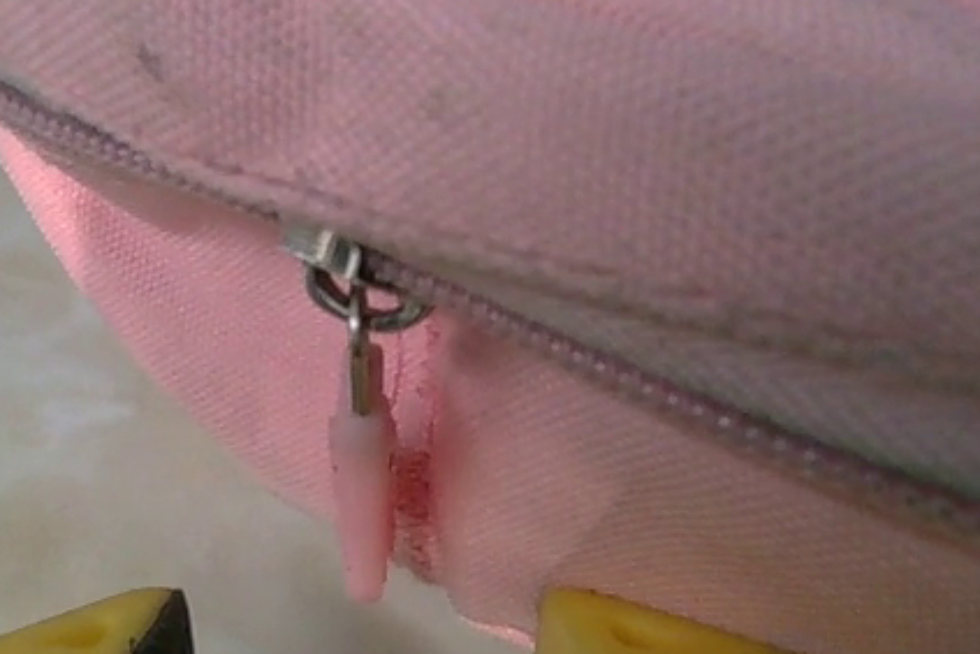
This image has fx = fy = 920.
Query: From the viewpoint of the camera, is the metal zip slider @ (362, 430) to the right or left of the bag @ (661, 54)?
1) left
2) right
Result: 1)
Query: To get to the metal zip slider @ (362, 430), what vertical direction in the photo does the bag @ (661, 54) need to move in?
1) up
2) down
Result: 2)
